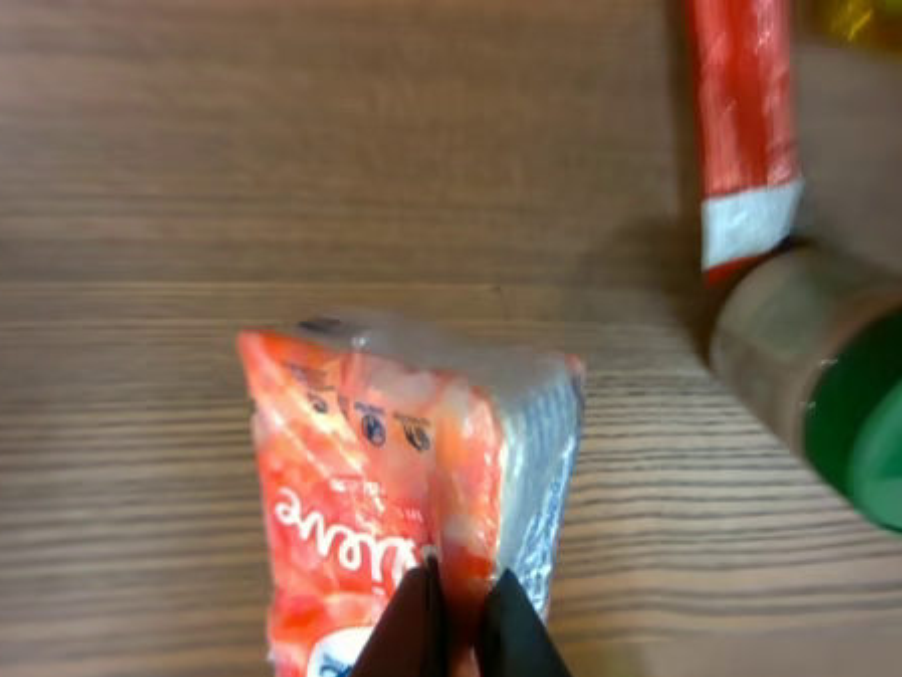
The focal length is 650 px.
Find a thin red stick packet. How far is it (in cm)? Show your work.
Position in the image: (756, 83)
Edge pixels: (701, 141), (794, 134)
Span in pixels = sqrt((794 - 701)^2 + (141 - 134)^2) = 93 px
True span: about 2.8 cm
Depth = focal length * true span / span in pixels = 650 * 2.8 / 93 = 19.6 cm
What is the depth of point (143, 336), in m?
0.21
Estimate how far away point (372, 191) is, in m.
0.20
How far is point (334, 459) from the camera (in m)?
0.10
